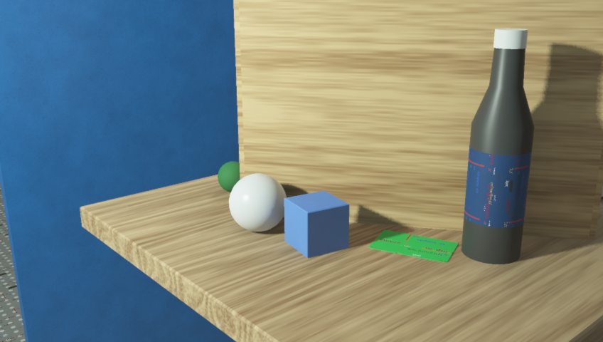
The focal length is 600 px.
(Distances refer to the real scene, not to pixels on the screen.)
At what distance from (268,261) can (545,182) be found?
316mm

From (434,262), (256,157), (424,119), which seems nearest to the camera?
(434,262)

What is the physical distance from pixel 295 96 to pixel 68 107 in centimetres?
56.2

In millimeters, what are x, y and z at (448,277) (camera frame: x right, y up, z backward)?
(143, -103, -580)

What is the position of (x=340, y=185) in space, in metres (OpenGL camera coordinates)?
(0.047, -0.017, -0.706)

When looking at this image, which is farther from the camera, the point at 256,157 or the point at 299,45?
the point at 256,157

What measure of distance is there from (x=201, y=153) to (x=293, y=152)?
605mm

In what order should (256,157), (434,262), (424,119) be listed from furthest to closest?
(256,157) > (424,119) > (434,262)

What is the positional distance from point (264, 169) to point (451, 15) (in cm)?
27.5

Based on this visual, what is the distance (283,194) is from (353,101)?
13.2 cm

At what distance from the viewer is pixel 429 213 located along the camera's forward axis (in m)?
0.694

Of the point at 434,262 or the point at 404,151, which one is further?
the point at 404,151

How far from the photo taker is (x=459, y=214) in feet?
2.252

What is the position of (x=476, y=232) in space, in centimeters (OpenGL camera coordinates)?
(17.9, -6.3, -60.7)

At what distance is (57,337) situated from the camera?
3.780 ft

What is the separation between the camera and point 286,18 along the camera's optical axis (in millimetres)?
663

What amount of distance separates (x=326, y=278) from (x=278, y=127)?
0.669ft

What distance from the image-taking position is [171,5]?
1155mm

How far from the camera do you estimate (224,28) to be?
124.5 cm

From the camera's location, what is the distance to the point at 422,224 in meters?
0.699

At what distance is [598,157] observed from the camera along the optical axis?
2.088 feet

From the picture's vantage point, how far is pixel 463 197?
67.9cm

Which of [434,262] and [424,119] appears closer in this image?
[434,262]
